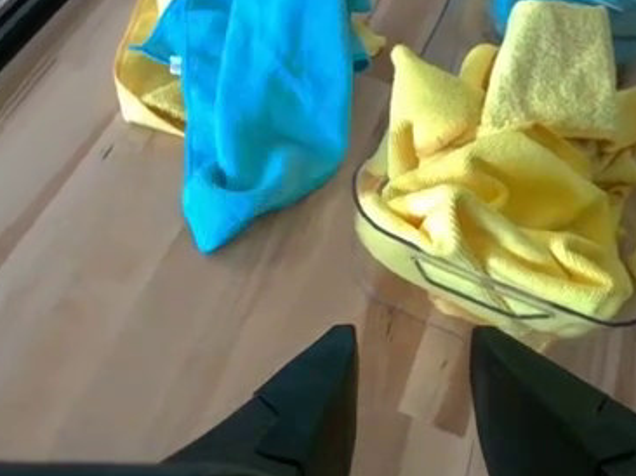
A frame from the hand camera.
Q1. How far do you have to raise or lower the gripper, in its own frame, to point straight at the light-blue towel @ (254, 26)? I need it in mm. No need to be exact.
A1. up by 74mm

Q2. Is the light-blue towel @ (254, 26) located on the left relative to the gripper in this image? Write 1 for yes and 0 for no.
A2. 1

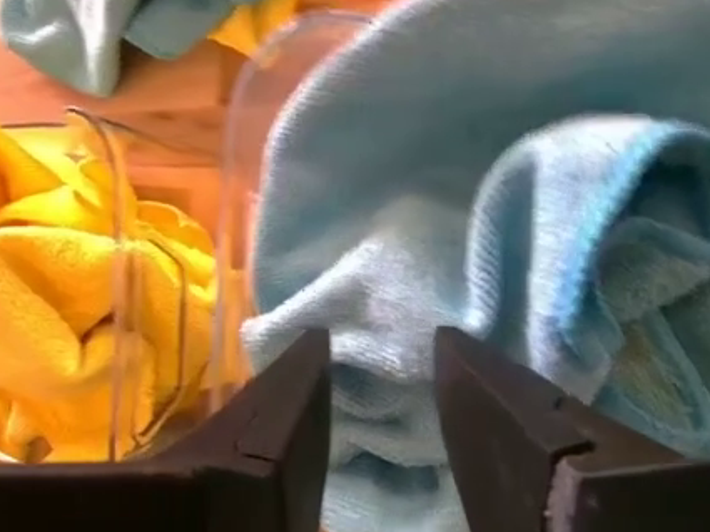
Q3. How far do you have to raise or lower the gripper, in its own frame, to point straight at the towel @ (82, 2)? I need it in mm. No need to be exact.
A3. up by 83mm

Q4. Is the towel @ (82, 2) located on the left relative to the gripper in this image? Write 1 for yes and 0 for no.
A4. 1

